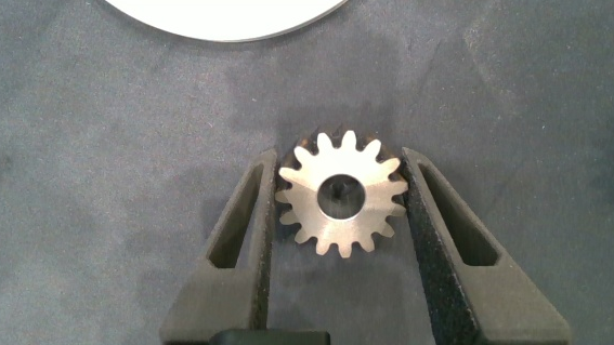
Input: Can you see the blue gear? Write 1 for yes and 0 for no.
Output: 0
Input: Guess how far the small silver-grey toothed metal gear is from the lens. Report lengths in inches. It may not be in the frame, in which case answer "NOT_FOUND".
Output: 5.0 inches
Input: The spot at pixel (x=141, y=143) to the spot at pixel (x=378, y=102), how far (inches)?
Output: 3.6 inches
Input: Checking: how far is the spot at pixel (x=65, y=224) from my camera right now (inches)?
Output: 5.8 inches
